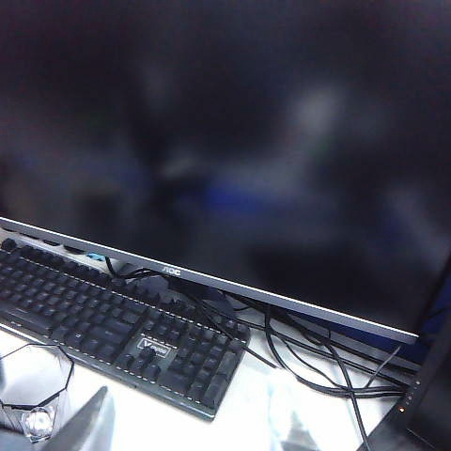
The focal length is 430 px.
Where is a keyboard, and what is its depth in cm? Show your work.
Pixel: (147, 338)
Endpoints: (82, 363), (120, 279)
Size in the image = sqrt((120 - 82)**2 + (363 - 279)**2) = 92 px
Real size ~ 13.6 cm
Depth = focal length * real size / size in the image = 430 * 13.6 / 92 = 63.6 cm
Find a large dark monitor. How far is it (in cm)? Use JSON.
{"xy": [297, 155], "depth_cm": 44.0}
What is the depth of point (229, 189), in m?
0.479
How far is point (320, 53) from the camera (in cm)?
39.0
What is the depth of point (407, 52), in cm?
37.2
